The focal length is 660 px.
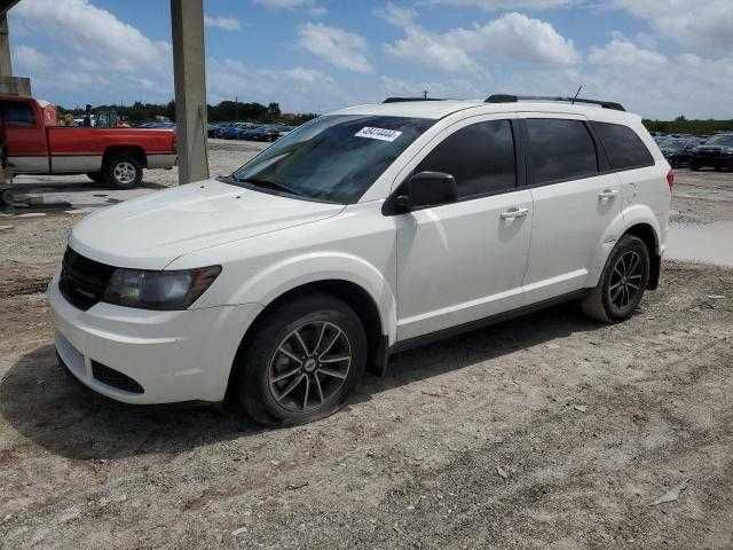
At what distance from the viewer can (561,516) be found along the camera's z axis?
2926mm

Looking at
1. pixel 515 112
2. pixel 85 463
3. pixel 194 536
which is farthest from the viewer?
pixel 515 112

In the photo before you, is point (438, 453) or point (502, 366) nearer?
point (438, 453)

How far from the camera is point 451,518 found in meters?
2.89

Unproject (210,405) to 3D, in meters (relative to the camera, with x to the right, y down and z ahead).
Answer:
(-0.79, 0.65, 3.32)

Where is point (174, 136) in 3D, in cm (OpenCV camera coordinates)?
(-447, -321, 1536)

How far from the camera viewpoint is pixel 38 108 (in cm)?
1327

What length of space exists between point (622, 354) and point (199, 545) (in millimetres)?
3474

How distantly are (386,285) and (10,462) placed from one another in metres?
2.11

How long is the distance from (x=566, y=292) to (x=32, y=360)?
383 cm

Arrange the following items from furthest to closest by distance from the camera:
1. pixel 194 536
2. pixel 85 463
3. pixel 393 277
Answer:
pixel 393 277, pixel 85 463, pixel 194 536

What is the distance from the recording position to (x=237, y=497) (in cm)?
300

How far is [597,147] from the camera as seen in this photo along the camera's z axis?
5.12m

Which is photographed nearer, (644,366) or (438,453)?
(438,453)

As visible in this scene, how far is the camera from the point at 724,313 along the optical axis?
19.8 feet

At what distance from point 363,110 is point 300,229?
5.24 ft

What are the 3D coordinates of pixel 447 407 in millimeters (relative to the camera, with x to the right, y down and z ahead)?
(486, 797, 3971)

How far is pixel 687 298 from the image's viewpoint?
21.3 ft

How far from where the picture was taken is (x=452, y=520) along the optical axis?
2873 millimetres

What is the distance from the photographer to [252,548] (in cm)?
266

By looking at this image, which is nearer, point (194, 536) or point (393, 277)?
point (194, 536)

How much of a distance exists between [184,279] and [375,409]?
143 centimetres

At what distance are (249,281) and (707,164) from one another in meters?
27.2
